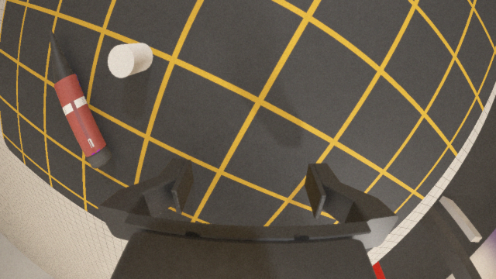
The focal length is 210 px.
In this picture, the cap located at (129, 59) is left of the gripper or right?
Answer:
Left
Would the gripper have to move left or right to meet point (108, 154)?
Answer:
Left
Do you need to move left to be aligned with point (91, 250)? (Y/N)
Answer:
Y
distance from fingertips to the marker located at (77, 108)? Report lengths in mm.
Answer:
107 mm
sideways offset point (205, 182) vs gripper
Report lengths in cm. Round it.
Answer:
3 cm left
